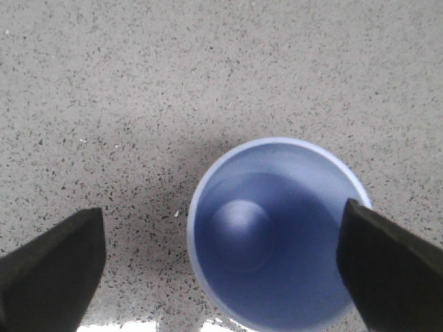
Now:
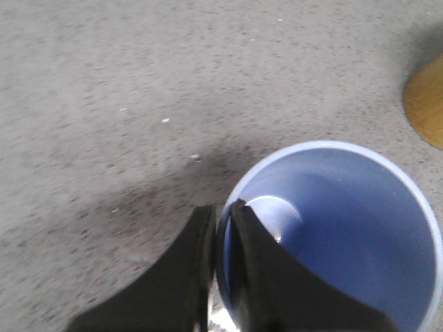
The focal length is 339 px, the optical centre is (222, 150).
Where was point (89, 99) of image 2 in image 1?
[369, 37]
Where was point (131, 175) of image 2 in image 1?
[391, 107]
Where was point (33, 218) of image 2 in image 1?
[313, 112]
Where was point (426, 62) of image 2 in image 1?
out of view
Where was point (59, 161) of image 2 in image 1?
[339, 77]
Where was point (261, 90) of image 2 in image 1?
out of view
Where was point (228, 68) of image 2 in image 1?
out of view
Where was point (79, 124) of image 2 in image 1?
[358, 53]
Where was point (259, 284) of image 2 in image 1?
on the gripper
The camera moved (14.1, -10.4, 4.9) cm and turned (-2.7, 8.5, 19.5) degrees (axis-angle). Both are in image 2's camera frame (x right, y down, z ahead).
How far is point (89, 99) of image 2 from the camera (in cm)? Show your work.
In image 1: (369, 37)
Lens distortion: small
With the camera's turn undone = (369, 37) rotated by (2.7, -8.5, -19.5) degrees = (269, -9)
Disparity in x = 269 - 89 = 180 px
Pixels from centre = 269 - 222 = 47 px
Depth = (focal length × move right - pixels from centre × move ahead) / disparity = (339 × 14.1 - 47 × 4.9) / 180 = (4779.9 - 230.3) / 180 = 4549.6 / 180 = 25.3 cm
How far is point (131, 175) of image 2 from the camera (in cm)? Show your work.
In image 1: (391, 107)
Lens distortion: small
With the camera's turn undone = (391, 107) rotated by (2.7, -8.5, -19.5) degrees = (309, 50)
Disparity in x = 309 - 131 = 178 px
Pixels from centre = 309 - 222 = 87 px
Depth = (focal length × move right - pixels from centre × move ahead) / disparity = (339 × 14.1 - 87 × 4.9) / 178 = (4779.9 - 426.3) / 178 = 4353.6 / 178 = 24.5 cm
